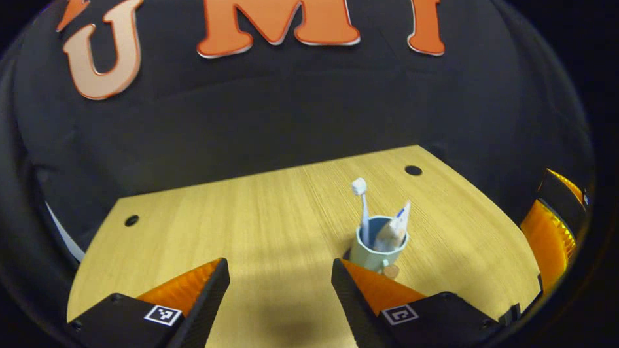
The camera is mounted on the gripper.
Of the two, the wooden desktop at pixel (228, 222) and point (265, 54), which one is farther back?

The wooden desktop at pixel (228, 222), it's more distant.

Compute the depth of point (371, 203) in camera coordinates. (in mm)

It's 434 millimetres away.

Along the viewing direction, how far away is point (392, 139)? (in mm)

It's 495 millimetres away.

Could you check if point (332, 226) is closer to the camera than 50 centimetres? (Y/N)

Y

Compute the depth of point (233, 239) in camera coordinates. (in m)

I'd estimate 0.362 metres.

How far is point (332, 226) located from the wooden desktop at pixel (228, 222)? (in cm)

Just about 21.1 centimetres.

